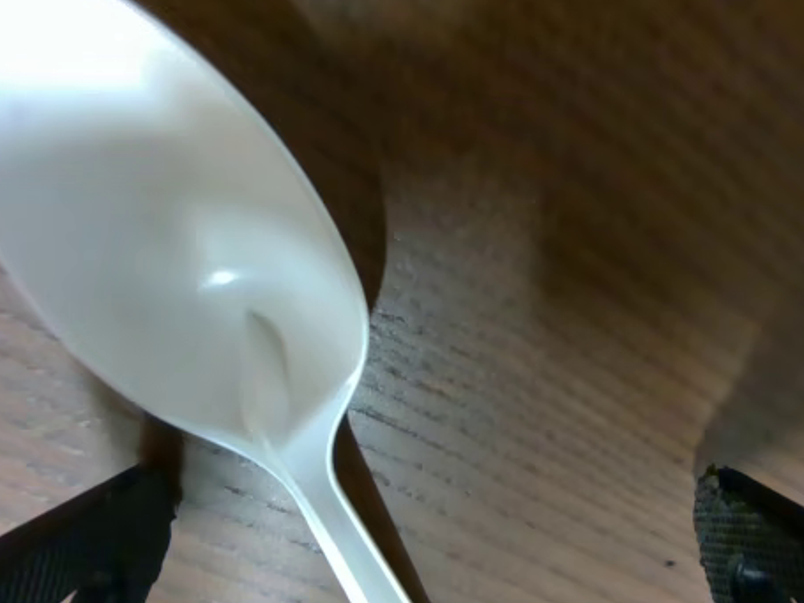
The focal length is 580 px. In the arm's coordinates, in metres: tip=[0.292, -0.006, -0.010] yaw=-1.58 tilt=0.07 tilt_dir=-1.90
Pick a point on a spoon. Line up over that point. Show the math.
Spoon: at (161, 234)
Spot straight below the gripper: (420, 485)
Offset right in the image ≈ -0.031 m
Offset up in the image ≈ 0.049 m
Image right, in the arm's axes = (cos(yaw), sin(yaw)) = (cos(-1.58), sin(-1.58)) = (-0.009, -1.000)
Image up, in the arm's axes = (-sin(yaw), cos(yaw)) = (1.000, -0.009)
Move = offset right · image right + offset up · image up = -0.031 · (-0.009, -1.000) + 0.049 · (1.000, -0.009) = (0.049, 0.031) m
New position = tip + move = (0.292, -0.006) + (0.049, 0.031) = (0.341, 0.025) m
Length of the move = √(0.049² + 0.031²) = 0.058 m
Lined up before the move (within 0.02 m)? 0.058 ≥ 0.02, so no
